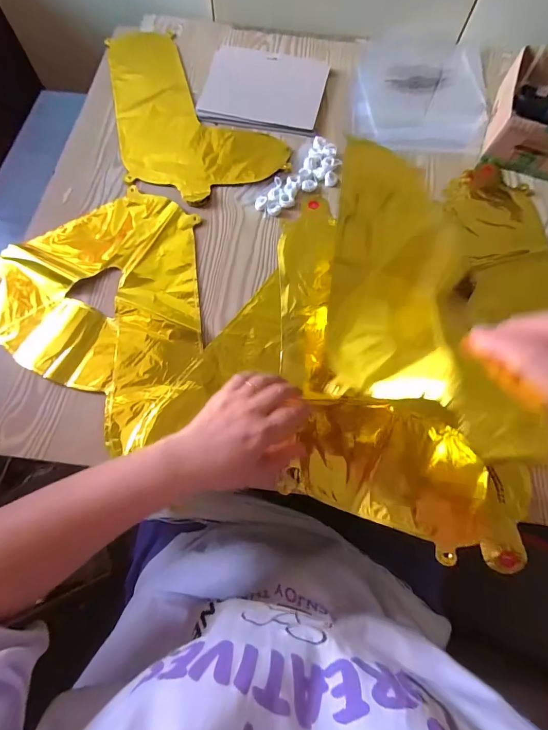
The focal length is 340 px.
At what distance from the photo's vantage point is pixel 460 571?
1.808ft

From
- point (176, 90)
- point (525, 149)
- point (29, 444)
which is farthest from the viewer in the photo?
point (176, 90)

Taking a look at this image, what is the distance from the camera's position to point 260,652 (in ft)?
0.759

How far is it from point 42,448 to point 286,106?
0.617 meters

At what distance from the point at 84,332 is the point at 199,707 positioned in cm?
36.2

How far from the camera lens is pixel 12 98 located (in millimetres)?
923

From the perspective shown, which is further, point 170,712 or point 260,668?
point 260,668

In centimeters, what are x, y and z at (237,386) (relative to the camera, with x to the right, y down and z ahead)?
(-3.7, 2.0, 33.9)

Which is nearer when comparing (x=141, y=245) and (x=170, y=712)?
(x=170, y=712)

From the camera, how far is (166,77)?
57.0 cm

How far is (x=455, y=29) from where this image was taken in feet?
2.051

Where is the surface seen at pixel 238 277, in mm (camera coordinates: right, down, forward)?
(-48, -117, 444)

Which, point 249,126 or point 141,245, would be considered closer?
point 141,245

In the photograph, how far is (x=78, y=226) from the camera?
0.457m

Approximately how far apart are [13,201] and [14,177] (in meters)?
0.048

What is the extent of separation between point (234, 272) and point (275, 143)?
0.796 feet

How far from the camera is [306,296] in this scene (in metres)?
0.436

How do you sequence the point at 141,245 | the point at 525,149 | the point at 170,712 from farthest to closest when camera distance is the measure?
1. the point at 525,149
2. the point at 141,245
3. the point at 170,712

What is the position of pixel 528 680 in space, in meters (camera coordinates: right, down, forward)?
(0.321, 0.399, 0.475)

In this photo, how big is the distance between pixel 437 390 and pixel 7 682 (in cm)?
31.4

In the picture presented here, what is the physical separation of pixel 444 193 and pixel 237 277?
1.112 feet

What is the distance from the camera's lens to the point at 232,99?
1.817ft

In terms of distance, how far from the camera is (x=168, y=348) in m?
0.400
